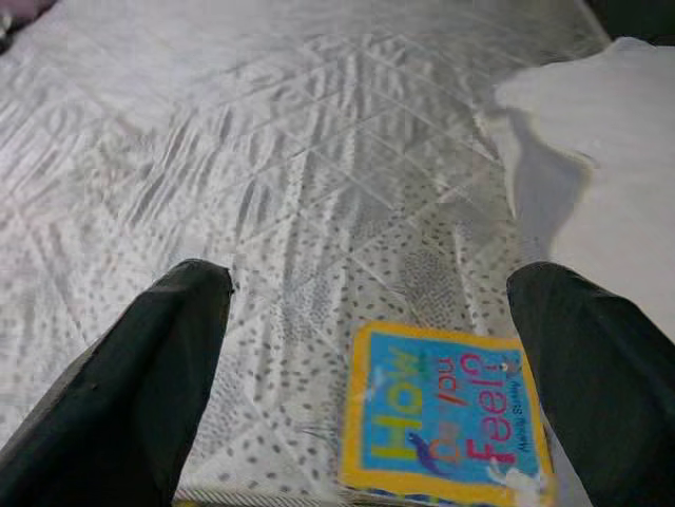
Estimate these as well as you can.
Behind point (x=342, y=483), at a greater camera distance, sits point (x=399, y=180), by 9.8 in.
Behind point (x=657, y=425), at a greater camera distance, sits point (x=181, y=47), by 32.9 in.
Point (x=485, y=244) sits 22.4 in from the camera.
